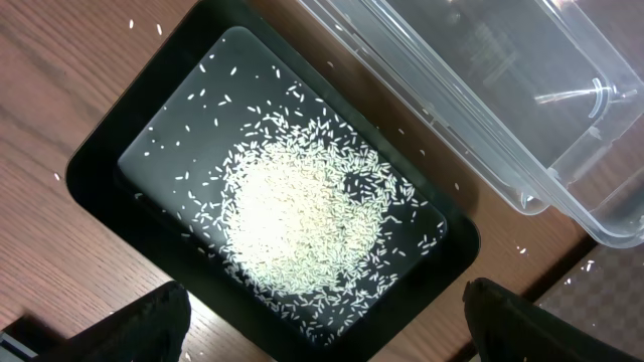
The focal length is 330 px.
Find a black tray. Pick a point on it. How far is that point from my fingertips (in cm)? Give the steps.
Where the fingertips would meet: at (321, 297), depth ≈ 9.5 cm
Black tray: at (95, 176), depth ≈ 25.4 cm
Forward = object depth - fingertip depth = 25.4 - 9.5 = 15.9 cm
Right of the fingertips ≈ -17.9 cm
Down from the fingertips ≈ -3.8 cm
Total distance = sqrt(forward^2 + right^2 + down^2) = sqrt(15.9^2 + (-17.9)^2 + (-3.8)^2) = 24.2 cm
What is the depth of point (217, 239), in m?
0.283
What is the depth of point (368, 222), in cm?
28.1
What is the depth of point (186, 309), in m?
0.097
